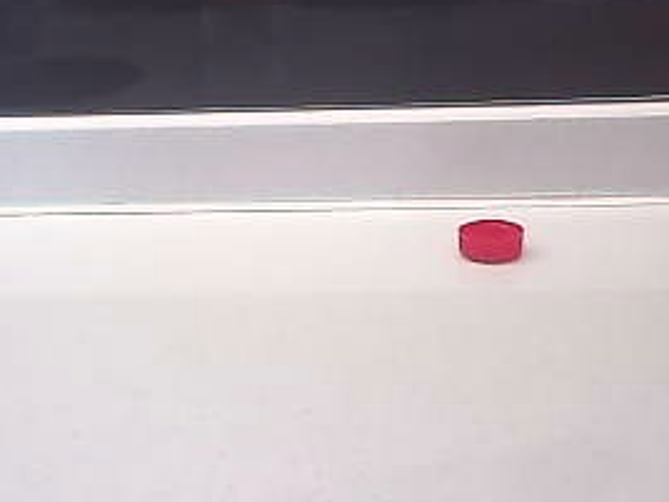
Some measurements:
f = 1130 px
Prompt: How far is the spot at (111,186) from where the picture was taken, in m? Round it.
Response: Approximately 0.66 metres

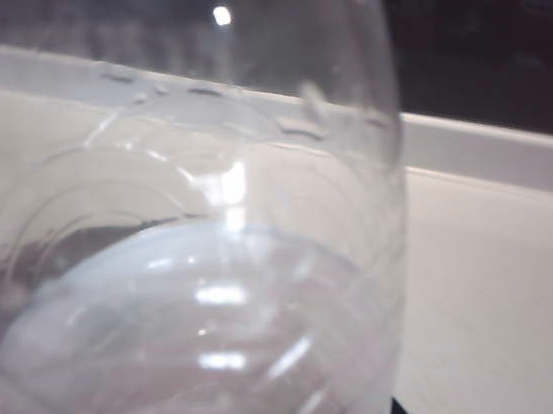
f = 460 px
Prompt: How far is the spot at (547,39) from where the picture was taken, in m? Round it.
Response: Approximately 0.43 metres

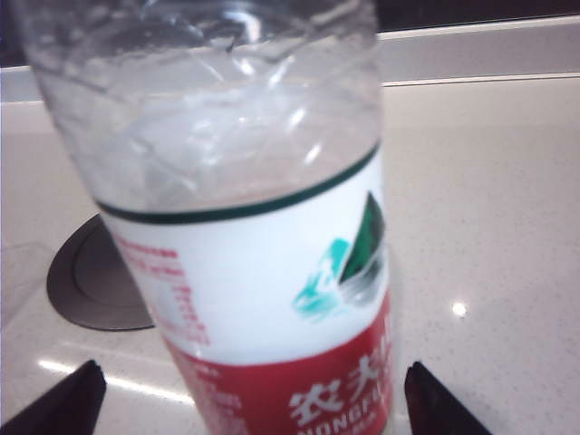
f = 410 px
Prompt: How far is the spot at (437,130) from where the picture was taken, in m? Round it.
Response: Approximately 0.38 metres

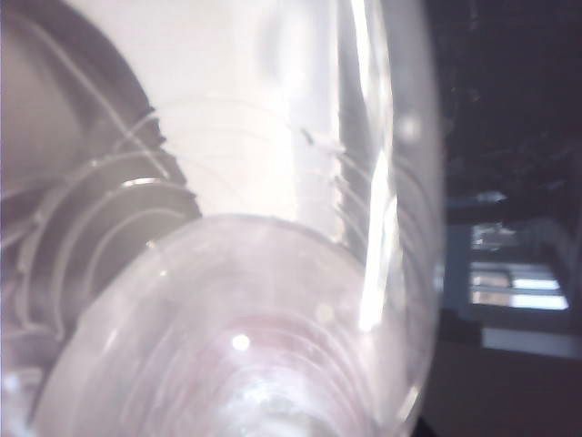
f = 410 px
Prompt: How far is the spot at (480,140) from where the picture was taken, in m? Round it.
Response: Approximately 0.41 metres

